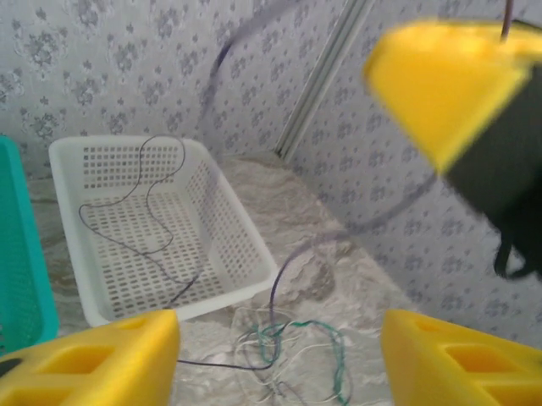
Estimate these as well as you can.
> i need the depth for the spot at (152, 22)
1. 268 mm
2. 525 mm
2
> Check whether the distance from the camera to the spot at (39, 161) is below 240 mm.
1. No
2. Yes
1
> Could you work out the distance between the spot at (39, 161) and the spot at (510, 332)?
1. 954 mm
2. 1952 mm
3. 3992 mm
1
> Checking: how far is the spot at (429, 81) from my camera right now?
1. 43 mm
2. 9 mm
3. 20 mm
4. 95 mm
4
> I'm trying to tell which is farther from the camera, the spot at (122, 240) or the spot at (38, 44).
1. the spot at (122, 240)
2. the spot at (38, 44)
1
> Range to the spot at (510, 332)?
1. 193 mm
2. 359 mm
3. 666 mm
3
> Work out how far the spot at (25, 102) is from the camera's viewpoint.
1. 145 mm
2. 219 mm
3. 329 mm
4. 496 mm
4
